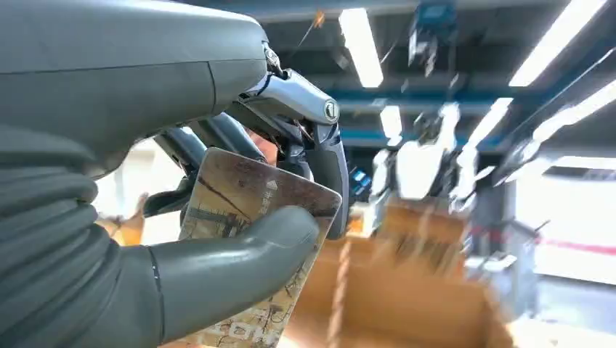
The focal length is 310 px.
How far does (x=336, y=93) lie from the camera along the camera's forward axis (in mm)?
4089

